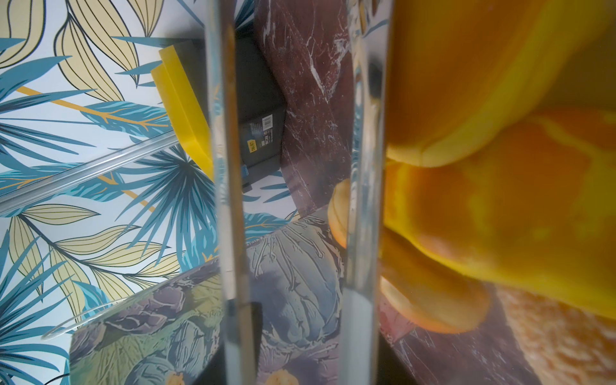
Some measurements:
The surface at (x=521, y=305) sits 3 inches from the camera.
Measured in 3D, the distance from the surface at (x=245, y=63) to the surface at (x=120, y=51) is 8 inches.
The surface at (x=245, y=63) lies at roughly 15 inches from the camera.
